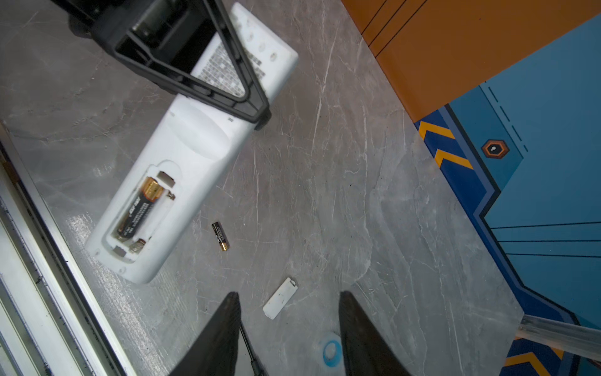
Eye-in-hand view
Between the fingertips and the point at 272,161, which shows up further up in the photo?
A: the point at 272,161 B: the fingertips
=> A
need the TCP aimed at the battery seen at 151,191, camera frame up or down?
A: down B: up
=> B
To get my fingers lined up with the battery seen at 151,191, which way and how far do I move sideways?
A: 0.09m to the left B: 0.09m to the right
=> A
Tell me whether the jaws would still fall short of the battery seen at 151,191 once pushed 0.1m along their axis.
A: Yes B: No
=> B
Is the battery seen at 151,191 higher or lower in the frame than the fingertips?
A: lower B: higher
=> B
